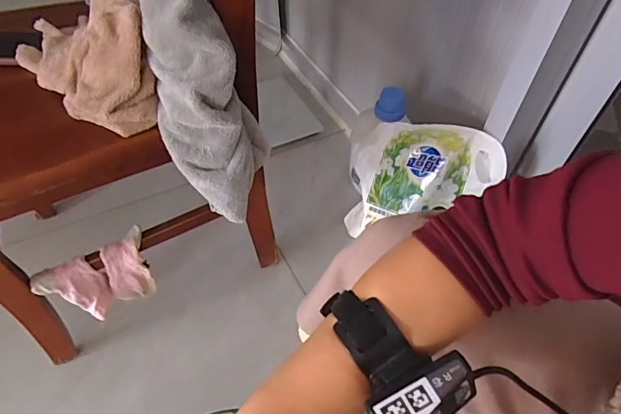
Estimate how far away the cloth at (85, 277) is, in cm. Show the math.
Opposite edges: (30, 288), (141, 233)
True size ≈ 19.1 cm
Size in pixels = √((141 - 30)² + (288 - 233)²) = 124 px
Focal length ≈ 440 px
Depth = focal length · true size / size in pixels = 440 · 19.1 / 124 = 67.8 cm
